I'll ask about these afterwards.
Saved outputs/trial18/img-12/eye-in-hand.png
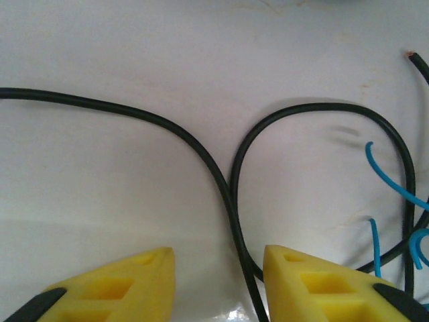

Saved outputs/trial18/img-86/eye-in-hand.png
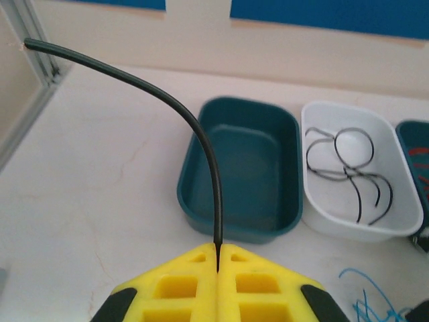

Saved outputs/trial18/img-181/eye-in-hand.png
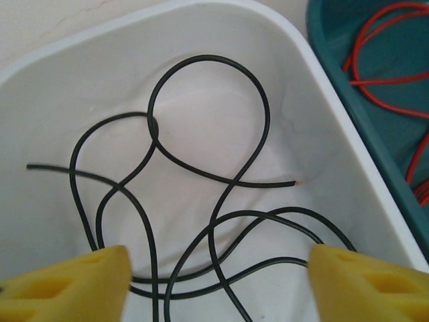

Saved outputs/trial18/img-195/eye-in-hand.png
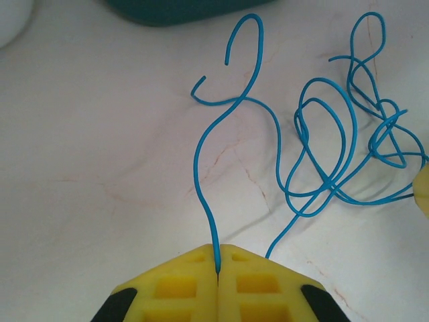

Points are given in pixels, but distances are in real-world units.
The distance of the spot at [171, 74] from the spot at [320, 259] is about 14.1 cm.
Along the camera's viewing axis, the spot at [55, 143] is 13.3 cm out.
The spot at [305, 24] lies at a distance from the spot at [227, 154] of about 11.4 cm.
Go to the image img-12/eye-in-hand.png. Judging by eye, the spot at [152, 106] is 8.9 cm from the camera.
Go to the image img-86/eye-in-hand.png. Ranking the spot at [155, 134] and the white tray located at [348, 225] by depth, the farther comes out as the spot at [155, 134].
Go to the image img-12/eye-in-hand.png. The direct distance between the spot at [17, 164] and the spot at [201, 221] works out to 6.1 cm.
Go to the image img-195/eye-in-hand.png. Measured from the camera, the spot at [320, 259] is 15.6 cm away.
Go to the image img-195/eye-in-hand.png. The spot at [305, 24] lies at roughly 18.6 cm from the camera.
